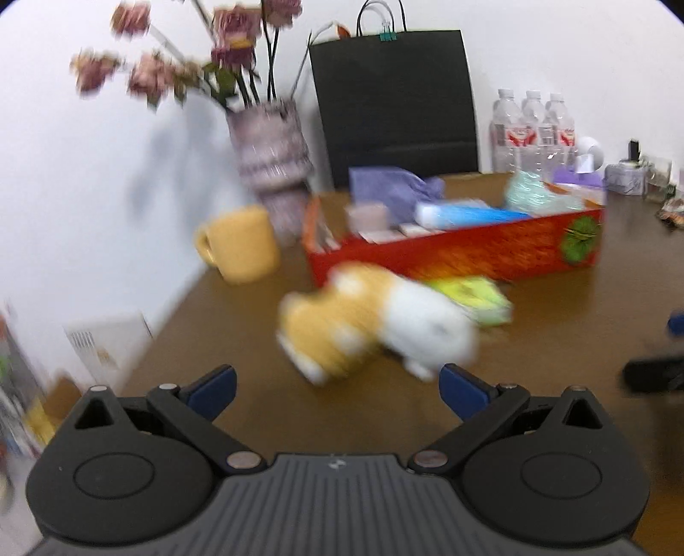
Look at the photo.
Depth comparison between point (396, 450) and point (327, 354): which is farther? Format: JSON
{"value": "point (327, 354)"}
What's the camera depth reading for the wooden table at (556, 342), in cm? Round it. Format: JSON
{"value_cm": 21}
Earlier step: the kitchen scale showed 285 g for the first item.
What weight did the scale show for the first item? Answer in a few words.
285 g
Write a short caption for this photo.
Cluttered table with flowers and box
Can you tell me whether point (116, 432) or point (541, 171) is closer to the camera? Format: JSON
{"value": "point (116, 432)"}
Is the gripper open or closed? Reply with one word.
Open
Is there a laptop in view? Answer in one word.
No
